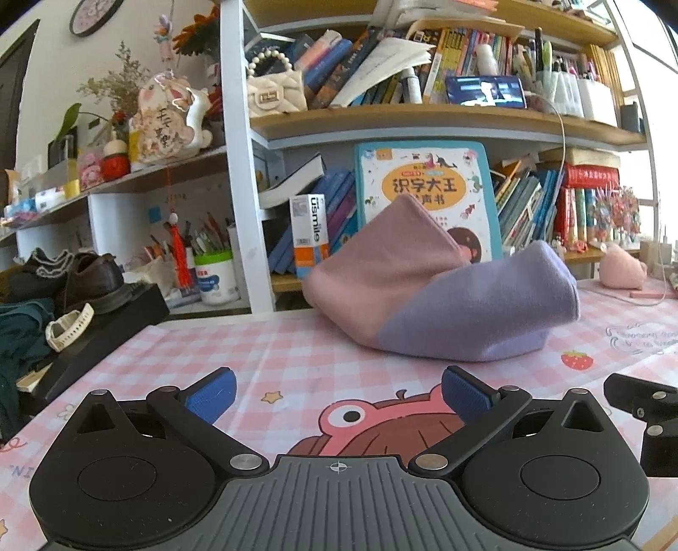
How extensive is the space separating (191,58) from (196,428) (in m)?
0.881

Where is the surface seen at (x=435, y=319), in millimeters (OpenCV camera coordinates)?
(89, 25, 287)

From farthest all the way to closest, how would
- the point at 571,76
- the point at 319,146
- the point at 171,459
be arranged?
1. the point at 319,146
2. the point at 571,76
3. the point at 171,459

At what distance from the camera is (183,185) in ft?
2.485

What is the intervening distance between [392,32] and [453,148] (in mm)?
276

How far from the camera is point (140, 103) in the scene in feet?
1.416

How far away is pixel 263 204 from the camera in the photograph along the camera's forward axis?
1.706 ft

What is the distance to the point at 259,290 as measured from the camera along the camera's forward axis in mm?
520

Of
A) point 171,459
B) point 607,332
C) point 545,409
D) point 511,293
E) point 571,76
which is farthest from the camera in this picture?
point 571,76

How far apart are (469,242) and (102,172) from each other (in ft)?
2.457

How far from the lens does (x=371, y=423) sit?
0.226m

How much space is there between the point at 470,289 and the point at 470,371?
0.077 m

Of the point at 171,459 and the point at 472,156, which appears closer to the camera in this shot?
the point at 171,459

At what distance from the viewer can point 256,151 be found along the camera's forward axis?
1.916 ft

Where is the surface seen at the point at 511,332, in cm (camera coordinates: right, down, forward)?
(14.9, 3.5, 24.5)

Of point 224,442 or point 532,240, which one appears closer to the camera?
point 224,442

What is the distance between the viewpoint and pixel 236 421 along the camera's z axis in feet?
0.787

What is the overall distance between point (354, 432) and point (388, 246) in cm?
29.3

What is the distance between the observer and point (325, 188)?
0.561 m

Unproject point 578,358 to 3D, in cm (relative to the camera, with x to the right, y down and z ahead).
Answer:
(24.5, 6.8, 25.3)

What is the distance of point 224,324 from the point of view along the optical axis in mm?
489

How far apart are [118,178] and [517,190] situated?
2.760 feet

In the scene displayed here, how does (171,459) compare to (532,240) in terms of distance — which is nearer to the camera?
(171,459)
